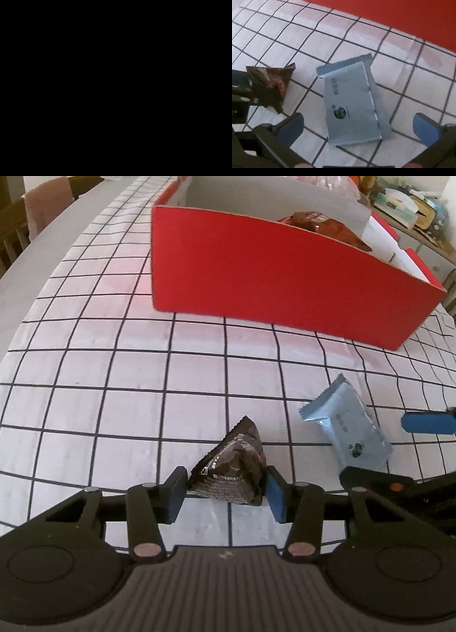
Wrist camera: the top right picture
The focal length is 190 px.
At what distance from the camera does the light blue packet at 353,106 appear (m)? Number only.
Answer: 0.172
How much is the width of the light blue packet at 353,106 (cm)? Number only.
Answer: 5.4
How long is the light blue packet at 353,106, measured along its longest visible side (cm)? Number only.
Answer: 8.4
